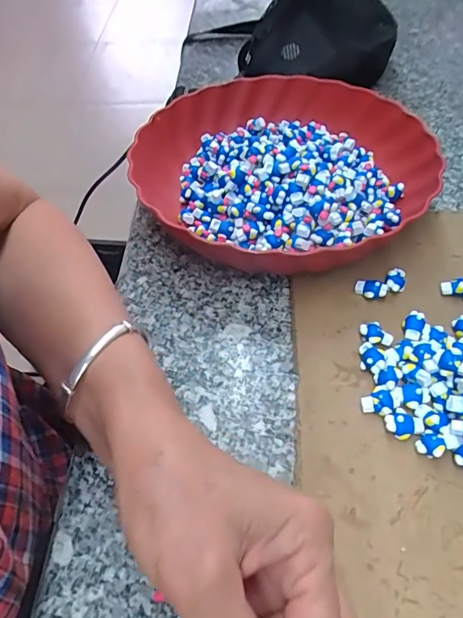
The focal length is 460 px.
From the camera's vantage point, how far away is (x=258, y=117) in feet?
1.421

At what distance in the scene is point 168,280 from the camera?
36.0 cm

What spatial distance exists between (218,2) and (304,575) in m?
0.882

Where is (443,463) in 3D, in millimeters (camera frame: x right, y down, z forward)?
(121, 88, 264)

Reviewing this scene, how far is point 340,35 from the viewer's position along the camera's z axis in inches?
19.87

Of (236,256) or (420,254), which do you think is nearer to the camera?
(236,256)

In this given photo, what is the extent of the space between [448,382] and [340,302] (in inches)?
3.61

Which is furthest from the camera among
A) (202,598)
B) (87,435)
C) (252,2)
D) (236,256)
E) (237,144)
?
(252,2)

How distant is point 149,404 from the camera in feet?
0.652

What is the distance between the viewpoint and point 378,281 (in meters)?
0.332

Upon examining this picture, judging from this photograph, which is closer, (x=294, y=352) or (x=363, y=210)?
(x=294, y=352)

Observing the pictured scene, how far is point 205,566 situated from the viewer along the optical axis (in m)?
0.153

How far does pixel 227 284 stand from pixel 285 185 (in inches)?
3.47

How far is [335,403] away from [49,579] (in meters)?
0.186

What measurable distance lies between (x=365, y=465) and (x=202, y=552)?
0.464 ft

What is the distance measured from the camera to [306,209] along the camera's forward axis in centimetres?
34.2

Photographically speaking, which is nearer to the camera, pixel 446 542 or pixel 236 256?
pixel 446 542

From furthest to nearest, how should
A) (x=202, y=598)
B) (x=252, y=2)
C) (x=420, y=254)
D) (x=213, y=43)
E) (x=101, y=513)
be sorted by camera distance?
1. (x=252, y=2)
2. (x=213, y=43)
3. (x=420, y=254)
4. (x=101, y=513)
5. (x=202, y=598)

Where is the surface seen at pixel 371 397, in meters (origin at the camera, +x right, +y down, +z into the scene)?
(0.085, 0.054, 0.282)

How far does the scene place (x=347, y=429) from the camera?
282 mm

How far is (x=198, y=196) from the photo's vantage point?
38.6cm

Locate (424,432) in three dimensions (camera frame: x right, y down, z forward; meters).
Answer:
(0.113, 0.072, 0.270)

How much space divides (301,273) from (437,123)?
27.5 centimetres
